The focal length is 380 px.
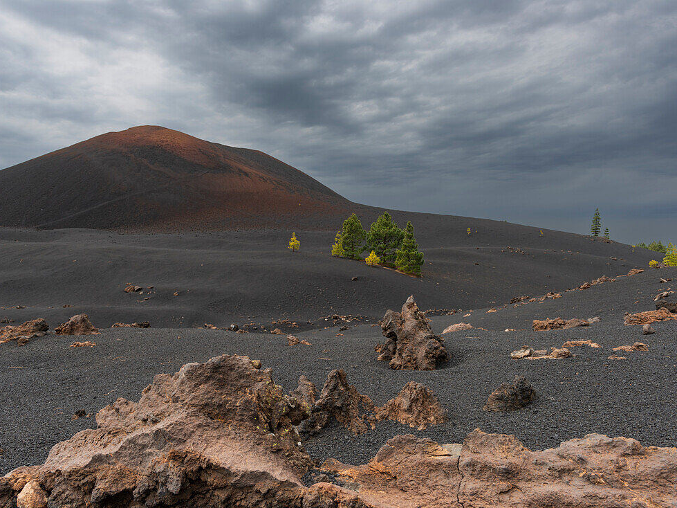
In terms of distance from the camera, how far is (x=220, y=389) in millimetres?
3297

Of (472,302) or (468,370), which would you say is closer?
(468,370)

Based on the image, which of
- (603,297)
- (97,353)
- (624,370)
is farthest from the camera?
(603,297)

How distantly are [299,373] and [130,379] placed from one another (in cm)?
305

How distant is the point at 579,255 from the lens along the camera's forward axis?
40533mm

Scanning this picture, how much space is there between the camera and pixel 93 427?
4.53m

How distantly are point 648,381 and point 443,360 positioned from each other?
3.01m

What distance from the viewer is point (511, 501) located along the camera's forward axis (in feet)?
8.45

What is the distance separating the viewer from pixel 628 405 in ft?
13.6

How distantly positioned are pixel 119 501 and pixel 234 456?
32.1 inches

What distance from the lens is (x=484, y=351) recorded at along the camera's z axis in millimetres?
7425

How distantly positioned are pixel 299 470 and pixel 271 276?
21138 mm

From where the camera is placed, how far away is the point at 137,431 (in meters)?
2.91

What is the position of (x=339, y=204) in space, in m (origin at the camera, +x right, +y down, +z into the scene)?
(0.16, -9.90, 76.22)

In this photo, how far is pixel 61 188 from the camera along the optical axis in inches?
2709

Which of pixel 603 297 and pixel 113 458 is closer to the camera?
pixel 113 458

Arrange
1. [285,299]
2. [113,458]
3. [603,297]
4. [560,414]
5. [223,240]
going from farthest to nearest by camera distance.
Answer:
1. [223,240]
2. [285,299]
3. [603,297]
4. [560,414]
5. [113,458]

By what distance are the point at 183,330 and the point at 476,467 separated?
10.6 metres

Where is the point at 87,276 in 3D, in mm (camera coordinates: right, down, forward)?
(-15623, 1401, 22898)

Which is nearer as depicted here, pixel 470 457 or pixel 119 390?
pixel 470 457

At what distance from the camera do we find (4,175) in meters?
73.1

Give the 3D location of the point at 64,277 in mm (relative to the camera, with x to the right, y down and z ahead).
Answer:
(-16770, 1463, 22469)

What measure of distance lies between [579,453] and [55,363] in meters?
9.06
